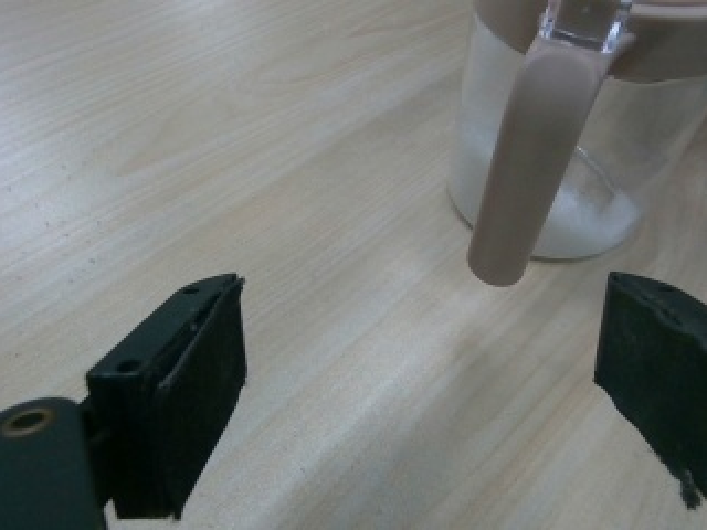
(1) In this picture, how far from the camera is point column 5, row 290? In cm, please.
Solution: Close to 17.8 centimeters.
(2) Find the depth of the table at column 191, row 144. In cm, please.
Solution: Depth: 23.0 centimeters.
(3) Which is more close to camera, point column 321, row 29 or point column 213, row 179?
Solution: That's point column 213, row 179.
(4) I want to know how far point column 321, row 29 is from the table at column 191, row 144. In cm, please.
Solution: Looks like 12.9 centimeters.
(5) Taking 11 centimeters as the threshold, is point column 356, row 297 beyond it from the camera?
Solution: yes
(6) Which is the more faraway one, point column 146, row 78 or point column 277, row 153?
Solution: Point column 146, row 78 is deeper.
